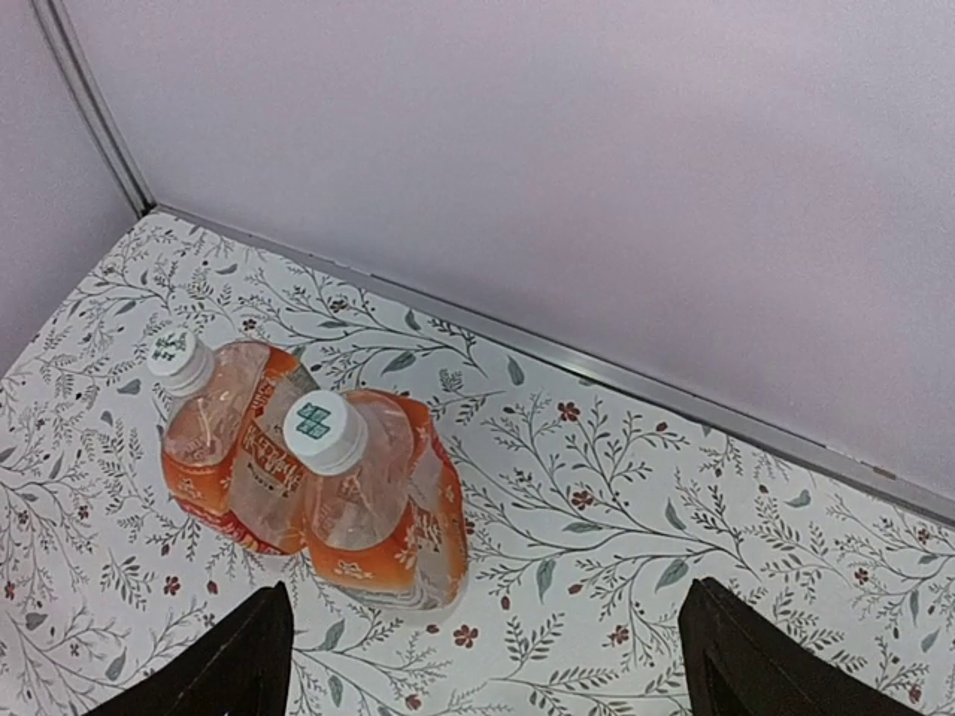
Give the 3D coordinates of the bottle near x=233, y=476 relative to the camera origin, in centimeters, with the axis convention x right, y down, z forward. (-13.3, 6.6, 24.8)
